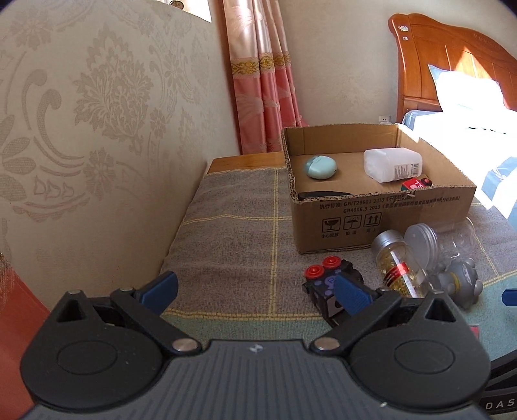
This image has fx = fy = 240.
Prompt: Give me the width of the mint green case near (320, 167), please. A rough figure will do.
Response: 5 centimetres

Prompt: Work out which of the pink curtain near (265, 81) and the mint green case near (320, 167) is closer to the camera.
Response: Should be the mint green case.

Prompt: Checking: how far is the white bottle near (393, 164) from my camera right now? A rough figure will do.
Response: About 31 centimetres from the camera.

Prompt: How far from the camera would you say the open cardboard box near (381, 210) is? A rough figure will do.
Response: 24 centimetres from the camera.

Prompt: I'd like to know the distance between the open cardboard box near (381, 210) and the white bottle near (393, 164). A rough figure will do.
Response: ~13 centimetres

